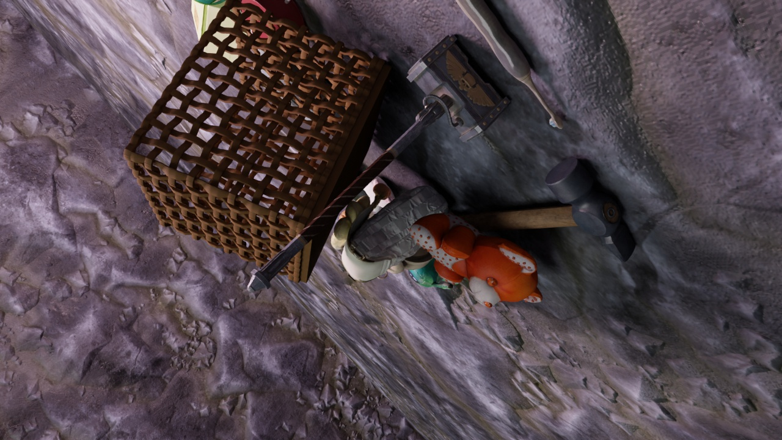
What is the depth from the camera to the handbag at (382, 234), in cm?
84.7
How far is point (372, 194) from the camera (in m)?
0.940
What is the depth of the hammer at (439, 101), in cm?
54.3
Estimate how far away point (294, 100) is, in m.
0.847
